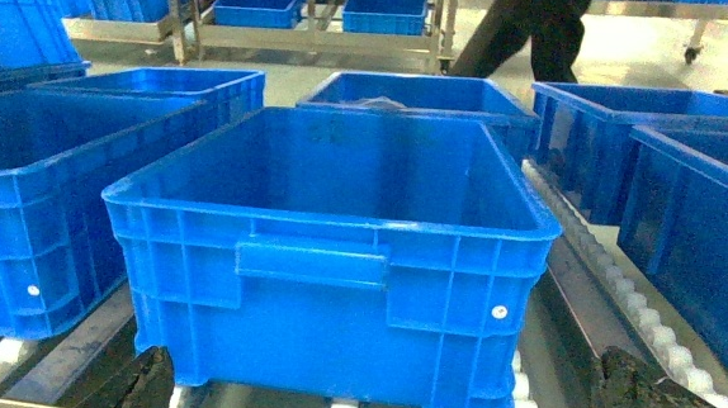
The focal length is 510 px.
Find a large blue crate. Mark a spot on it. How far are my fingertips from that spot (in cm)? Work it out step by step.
Where the fingertips would meet: pixel (373, 366), depth: about 10.1 cm
Large blue crate: pixel (354, 265), depth: about 32.7 cm
Forward = object depth - fingertip depth = 32.7 - 10.1 = 22.6 cm
Right of the fingertips: about 0.8 cm
Down from the fingertips: about -1.4 cm
Total distance = sqrt(forward^2 + right^2 + down^2) = sqrt(22.6^2 + 0.8^2 + (-1.4)^2) = 22.7 cm
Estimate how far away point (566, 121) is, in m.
0.902
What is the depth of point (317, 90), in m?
0.900
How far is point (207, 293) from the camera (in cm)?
38.0
